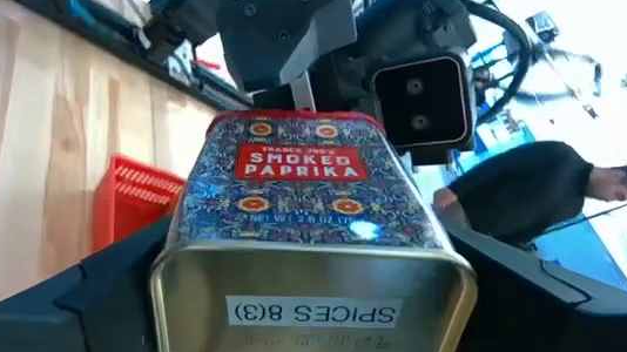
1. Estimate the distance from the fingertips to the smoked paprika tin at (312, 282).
About 4 centimeters.
